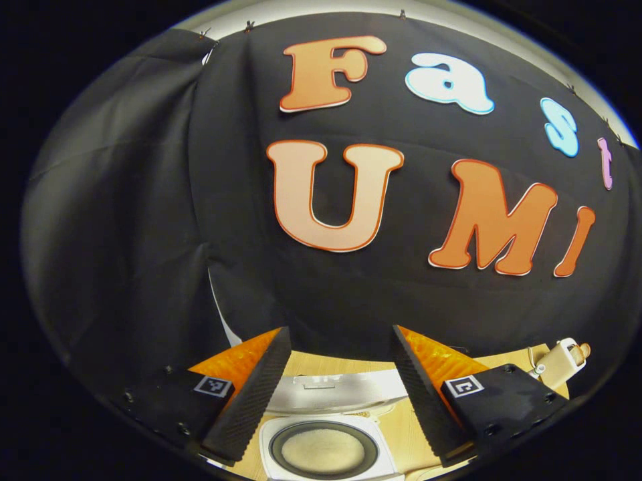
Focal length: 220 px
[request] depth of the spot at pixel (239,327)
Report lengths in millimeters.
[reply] That's 821 mm.
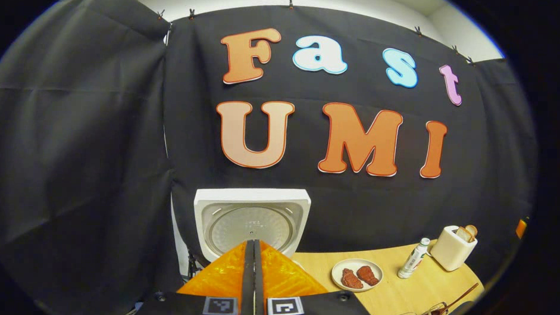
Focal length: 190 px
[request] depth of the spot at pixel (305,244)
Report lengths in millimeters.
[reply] That's 793 mm.
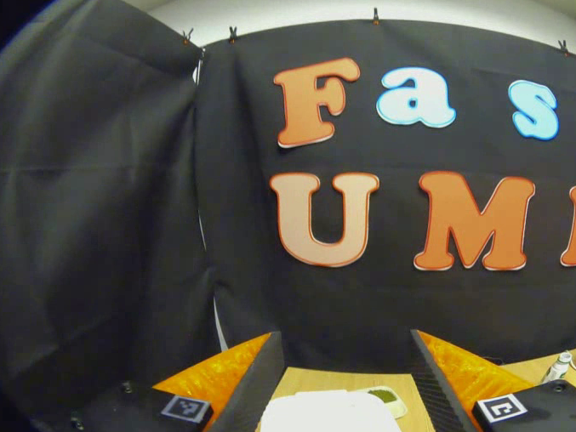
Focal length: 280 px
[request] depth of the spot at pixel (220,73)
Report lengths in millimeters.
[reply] That's 922 mm.
